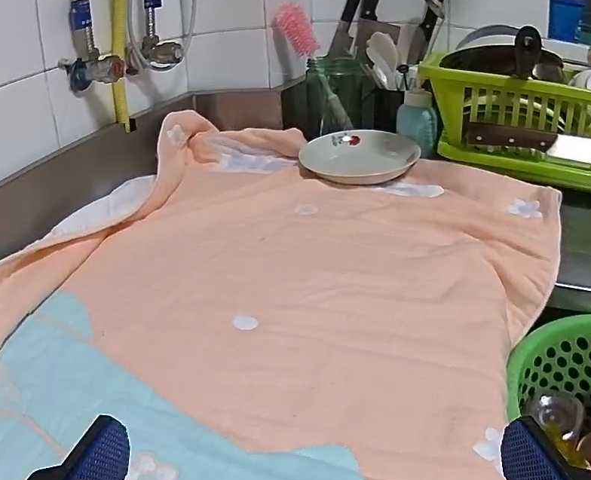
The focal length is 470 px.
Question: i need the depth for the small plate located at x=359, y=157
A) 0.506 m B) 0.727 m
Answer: B

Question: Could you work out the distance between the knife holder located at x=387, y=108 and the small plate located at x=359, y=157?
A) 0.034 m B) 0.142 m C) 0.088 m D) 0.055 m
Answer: B

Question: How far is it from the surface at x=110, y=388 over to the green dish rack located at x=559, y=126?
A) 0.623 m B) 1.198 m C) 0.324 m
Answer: A

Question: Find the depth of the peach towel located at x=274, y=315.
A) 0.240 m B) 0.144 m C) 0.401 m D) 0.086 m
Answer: C

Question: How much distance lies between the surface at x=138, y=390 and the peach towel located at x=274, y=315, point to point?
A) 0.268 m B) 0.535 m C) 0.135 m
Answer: C

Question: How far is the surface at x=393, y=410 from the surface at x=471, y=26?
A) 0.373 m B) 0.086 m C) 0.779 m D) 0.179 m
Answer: C

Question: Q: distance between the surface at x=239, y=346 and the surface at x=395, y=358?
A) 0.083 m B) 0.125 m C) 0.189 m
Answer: B

